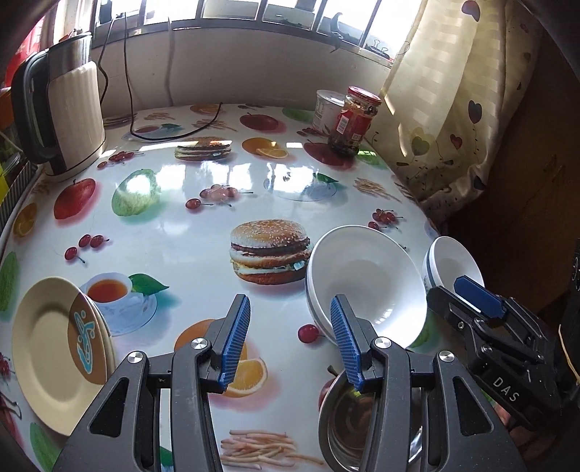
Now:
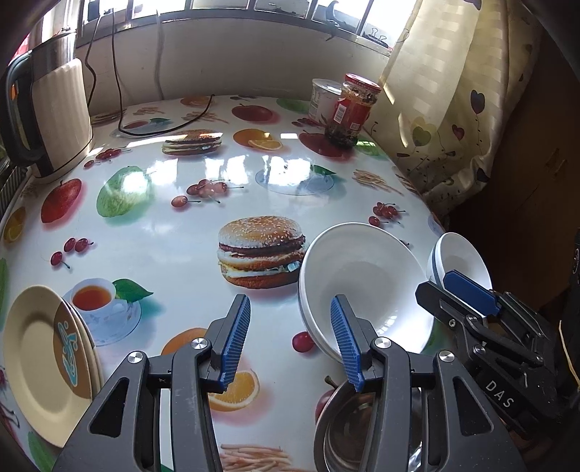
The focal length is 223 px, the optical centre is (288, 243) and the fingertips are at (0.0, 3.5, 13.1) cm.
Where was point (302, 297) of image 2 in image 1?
[310, 291]
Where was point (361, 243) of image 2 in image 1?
[363, 243]
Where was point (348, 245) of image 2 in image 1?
[351, 244]
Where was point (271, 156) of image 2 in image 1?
[276, 164]
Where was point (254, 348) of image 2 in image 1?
[263, 339]
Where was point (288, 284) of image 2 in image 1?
[294, 281]
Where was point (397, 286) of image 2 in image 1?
[394, 283]
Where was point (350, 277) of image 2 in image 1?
[353, 274]
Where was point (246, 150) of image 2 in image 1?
[254, 157]
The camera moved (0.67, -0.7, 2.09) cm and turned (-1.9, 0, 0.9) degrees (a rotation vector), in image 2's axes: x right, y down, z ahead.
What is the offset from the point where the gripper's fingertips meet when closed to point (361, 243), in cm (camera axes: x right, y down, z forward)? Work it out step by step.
Match in image 1: (363, 243)
Lens distortion: small
With the camera's turn undone = (363, 243) rotated by (1.9, 0, -0.9) degrees = (363, 234)
Shift in y = 234 - 243 = -9 px, too small to triangulate
Estimated depth ≈ 16.5 cm
Right of the camera ≈ 5.6 cm
Down from the camera ≈ 0.0 cm
Offset = (right, down, depth) - fingertips = (5.6, 0.0, 16.5) - (0.0, 3.5, 13.1) = (5.6, -3.5, 3.4) cm
Between the fingers? no
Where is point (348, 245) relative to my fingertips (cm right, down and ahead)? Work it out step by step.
Match in image 1: (351, 244)
Lens distortion: small
With the camera's turn undone = (351, 244) rotated by (1.9, 0, -0.9) degrees = (351, 236)
Shift in y = 236 - 245 = -9 px, too small to triangulate
Estimated depth ≈ 16.1 cm
Right of the camera ≈ 4.5 cm
Down from the camera ≈ 0.1 cm
Offset = (right, down, depth) - fingertips = (4.5, 0.1, 16.1) - (0.0, 3.5, 13.1) = (4.5, -3.4, 3.0) cm
Between the fingers? no
